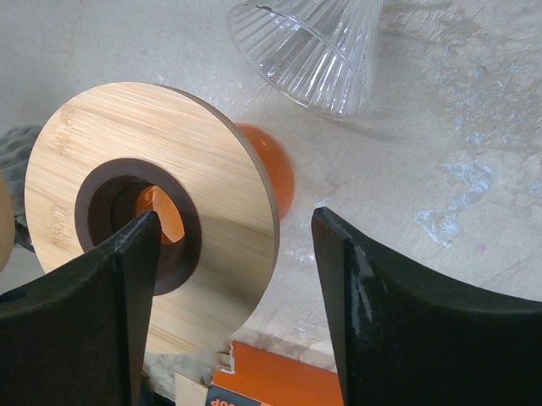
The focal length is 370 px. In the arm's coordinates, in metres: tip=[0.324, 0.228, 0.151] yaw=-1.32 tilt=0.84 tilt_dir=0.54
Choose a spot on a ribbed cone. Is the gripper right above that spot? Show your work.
Ribbed cone: pixel (303, 40)
Going straight down, the gripper lands at: (229, 273)
Gap right in the picture ≈ 0.016 m
Gap up in the picture ≈ 0.139 m
Picture right, in the arm's axes = (cos(yaw), sin(yaw)) = (cos(-1.32), sin(-1.32)) = (0.248, -0.969)
Picture up, in the arm's axes = (-sin(yaw), cos(yaw)) = (0.969, 0.248)
Move = gap right * picture right + gap up * picture up = 0.016 * (0.248, -0.969) + 0.139 * (0.969, 0.248) = (0.139, 0.019) m
Target = tip + move = (0.324, 0.228) + (0.139, 0.019) = (0.463, 0.247) m
Length of the move = sqrt(0.139^2 + 0.019^2) = 0.140 m
Lined up (within 0.02 m)? 0.140 >= 0.02, so no
